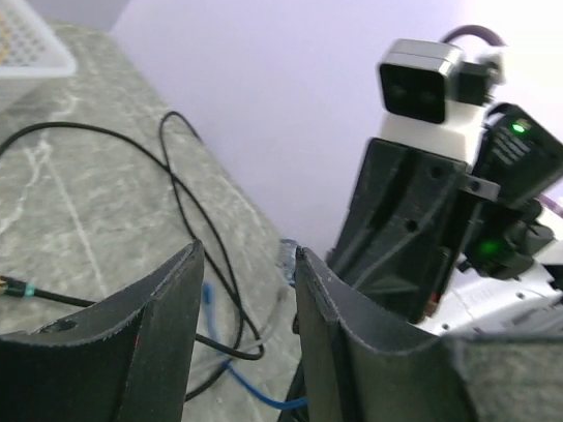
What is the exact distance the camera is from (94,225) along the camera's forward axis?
45.5 cm

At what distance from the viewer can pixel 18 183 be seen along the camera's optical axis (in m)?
0.411

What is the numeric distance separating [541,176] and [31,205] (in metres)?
0.452

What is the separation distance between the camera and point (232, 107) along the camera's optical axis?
2.662ft

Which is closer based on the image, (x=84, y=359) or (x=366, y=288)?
(x=84, y=359)

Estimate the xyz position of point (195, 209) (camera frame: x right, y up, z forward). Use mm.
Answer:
(-137, 3, 637)

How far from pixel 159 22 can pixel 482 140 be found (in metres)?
0.733

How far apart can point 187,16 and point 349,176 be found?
0.451 metres

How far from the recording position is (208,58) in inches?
31.47

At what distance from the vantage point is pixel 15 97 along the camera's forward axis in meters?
0.419

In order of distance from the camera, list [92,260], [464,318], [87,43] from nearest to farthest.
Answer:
1. [92,260]
2. [464,318]
3. [87,43]

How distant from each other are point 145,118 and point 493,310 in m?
0.611

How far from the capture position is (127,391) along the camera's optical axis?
0.070 metres

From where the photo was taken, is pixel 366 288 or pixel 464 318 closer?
pixel 366 288

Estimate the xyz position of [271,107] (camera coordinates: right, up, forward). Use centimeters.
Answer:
(-2.0, 20.4, 79.0)

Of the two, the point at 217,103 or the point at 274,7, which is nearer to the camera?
the point at 274,7

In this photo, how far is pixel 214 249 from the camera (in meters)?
0.606

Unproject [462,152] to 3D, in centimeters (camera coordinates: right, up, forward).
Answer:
(10.5, 3.4, 23.8)

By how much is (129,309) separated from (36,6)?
2.533 ft

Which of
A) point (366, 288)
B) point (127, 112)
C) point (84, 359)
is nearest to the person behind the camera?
point (84, 359)

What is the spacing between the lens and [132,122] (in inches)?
26.30

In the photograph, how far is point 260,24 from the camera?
2.478ft

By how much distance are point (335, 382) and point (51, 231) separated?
1.368 feet
